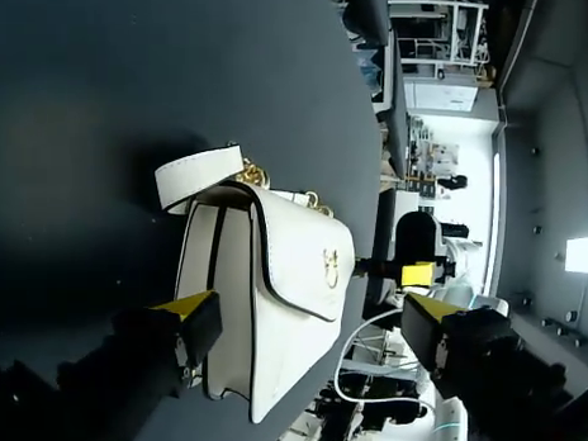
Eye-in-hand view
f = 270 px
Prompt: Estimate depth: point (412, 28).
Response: about 263.7 cm

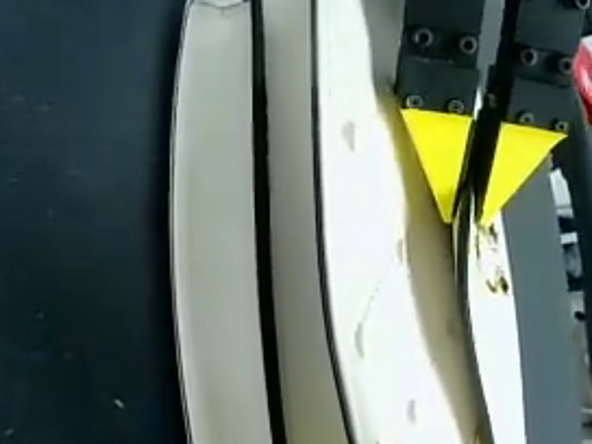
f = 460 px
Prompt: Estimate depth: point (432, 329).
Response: about 13.4 cm

